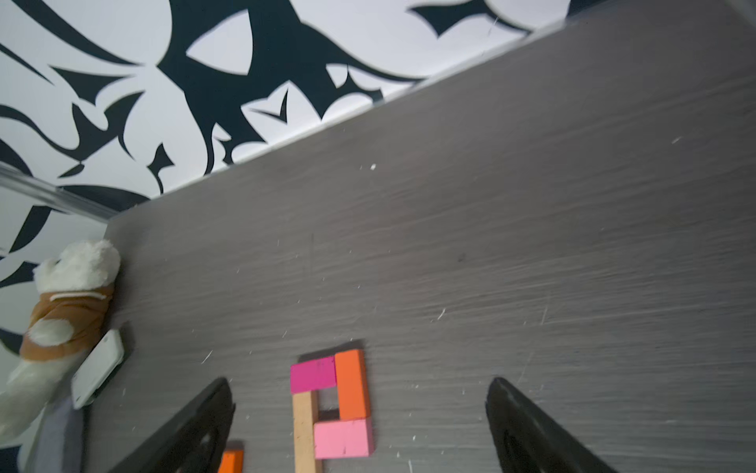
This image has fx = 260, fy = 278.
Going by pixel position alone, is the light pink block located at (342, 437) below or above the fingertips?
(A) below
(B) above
A
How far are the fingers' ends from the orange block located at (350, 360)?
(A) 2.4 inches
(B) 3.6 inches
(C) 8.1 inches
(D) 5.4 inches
C
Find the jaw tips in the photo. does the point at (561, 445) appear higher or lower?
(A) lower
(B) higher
A
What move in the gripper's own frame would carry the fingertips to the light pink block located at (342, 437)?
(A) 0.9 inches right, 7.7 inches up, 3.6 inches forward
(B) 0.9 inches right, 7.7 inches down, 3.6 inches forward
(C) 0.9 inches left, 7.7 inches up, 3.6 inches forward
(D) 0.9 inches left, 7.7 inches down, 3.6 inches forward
D
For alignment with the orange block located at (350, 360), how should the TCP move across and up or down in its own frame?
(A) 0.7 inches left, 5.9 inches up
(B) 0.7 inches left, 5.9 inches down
B
